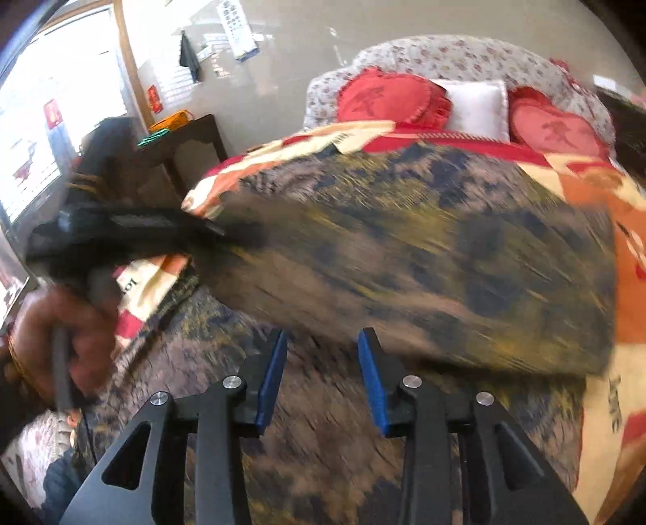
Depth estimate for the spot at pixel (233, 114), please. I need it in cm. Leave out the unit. 143.6
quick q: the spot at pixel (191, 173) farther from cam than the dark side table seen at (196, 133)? Yep
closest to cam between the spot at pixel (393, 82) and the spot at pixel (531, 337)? spot at pixel (531, 337)
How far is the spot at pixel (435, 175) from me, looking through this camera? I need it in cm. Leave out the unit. 24.2
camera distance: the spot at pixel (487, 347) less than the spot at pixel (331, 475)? Nope
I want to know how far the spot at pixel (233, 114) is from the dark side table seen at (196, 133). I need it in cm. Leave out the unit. 30.6
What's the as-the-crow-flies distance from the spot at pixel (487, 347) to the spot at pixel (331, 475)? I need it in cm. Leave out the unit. 12.3
